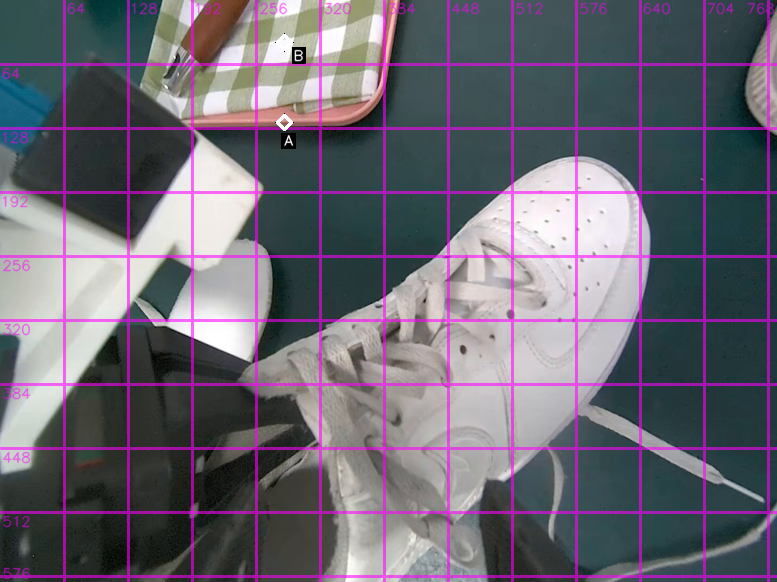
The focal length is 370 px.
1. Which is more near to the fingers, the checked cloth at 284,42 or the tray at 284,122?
The tray
